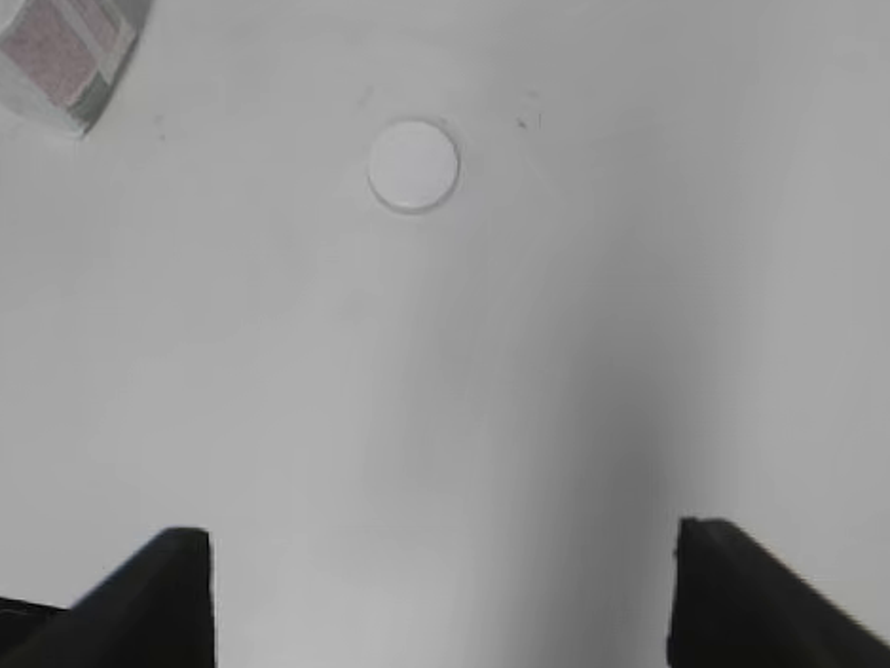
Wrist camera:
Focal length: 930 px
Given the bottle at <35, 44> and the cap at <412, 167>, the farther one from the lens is the cap.
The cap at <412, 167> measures 4.0 cm across.
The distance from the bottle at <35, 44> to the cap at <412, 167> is 15.0 cm.
